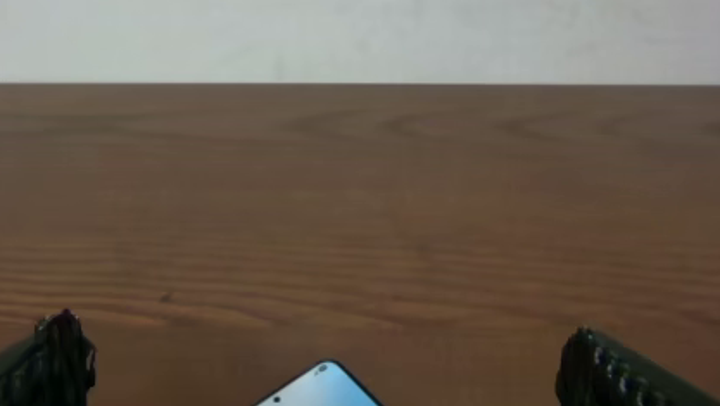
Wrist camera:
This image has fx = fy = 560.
The distance from the camera to pixel 197,82 is sixty centimetres.
The distance from the camera to pixel 44,382 is nine centimetres.
The distance from the camera to pixel 26,120 is fifty-three centimetres.
The distance from the camera to pixel 693,16 is sixty centimetres.
The distance from the camera to pixel 31,149 is forty-eight centimetres.
